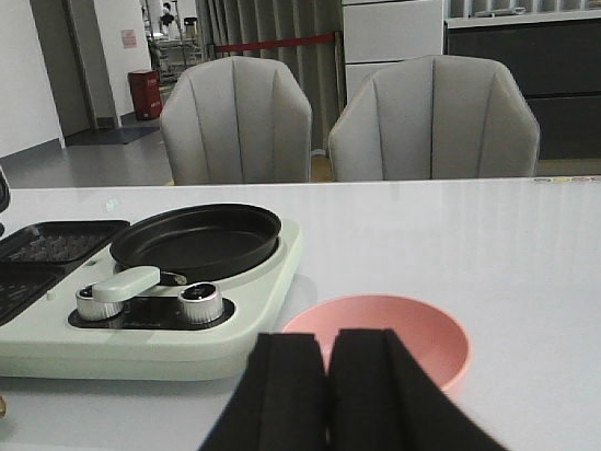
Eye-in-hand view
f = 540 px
**Are the camera and the pink bowl @ (x=427, y=338) separated by more than 980 mm? Answer yes or no.**
No.

**what depth is pixel (x=390, y=324) at
No need to be exact.**
Approx. 417 mm.

**What's the camera depth reading for pixel (x=467, y=426)? No need to be exact.**
Approx. 79 mm.

**Which is farther from the spot the photo was taken from, pixel (x=241, y=154) or pixel (x=53, y=384)?**
Pixel (x=241, y=154).

**Work out how far pixel (x=217, y=442) is from the camera's viewpoint. No need to be exact.**
Approx. 78 mm.

